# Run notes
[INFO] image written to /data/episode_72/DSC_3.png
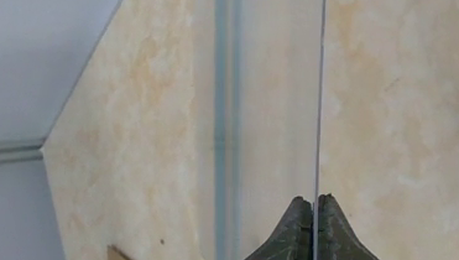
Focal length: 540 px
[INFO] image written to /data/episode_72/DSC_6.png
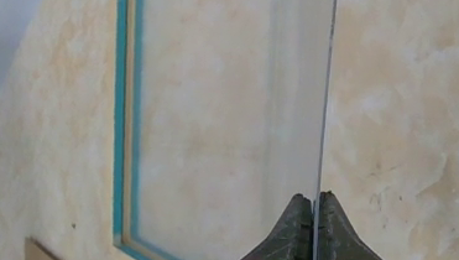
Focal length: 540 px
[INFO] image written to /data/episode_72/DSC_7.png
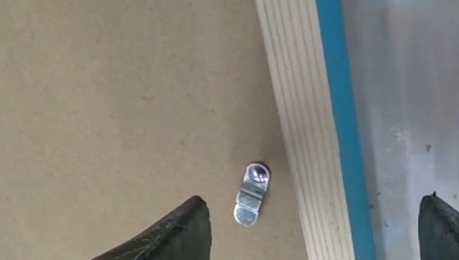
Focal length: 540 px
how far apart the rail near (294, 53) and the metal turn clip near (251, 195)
2.4 inches.
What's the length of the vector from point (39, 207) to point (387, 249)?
5.5 inches.
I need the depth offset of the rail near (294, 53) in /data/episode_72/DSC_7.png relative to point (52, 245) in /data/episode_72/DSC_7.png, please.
-4.1 inches.
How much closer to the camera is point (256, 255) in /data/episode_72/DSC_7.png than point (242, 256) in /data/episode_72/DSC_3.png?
10.6 inches.
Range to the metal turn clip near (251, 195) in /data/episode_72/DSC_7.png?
7.1 inches.
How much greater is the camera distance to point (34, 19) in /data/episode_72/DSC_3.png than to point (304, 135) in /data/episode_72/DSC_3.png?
11.5 inches.
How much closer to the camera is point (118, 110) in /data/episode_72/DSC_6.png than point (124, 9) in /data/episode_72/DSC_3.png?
6.0 inches.
